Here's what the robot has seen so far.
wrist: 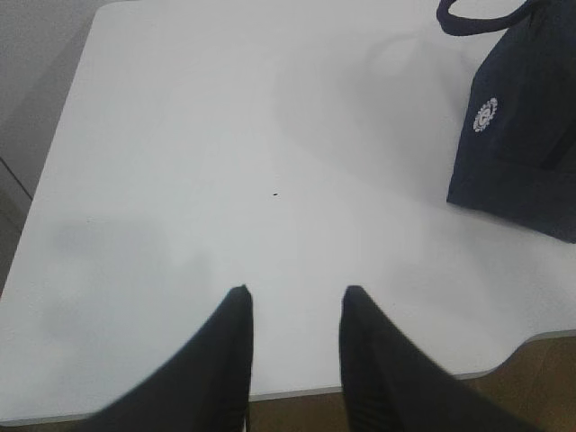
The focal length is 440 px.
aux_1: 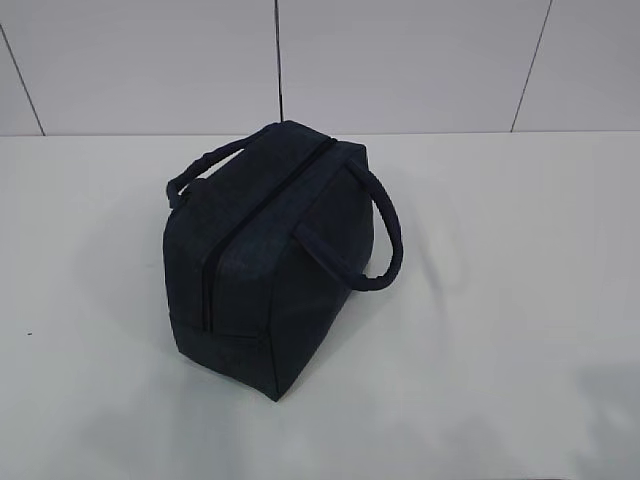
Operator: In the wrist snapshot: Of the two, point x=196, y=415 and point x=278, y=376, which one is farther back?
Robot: Point x=278, y=376 is the farther one.
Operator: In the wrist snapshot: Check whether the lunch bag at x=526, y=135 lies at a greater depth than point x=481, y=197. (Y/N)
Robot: N
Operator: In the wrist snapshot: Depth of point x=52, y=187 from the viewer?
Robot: It's roughly 0.468m from the lens.
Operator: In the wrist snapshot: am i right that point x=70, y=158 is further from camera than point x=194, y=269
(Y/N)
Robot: Y
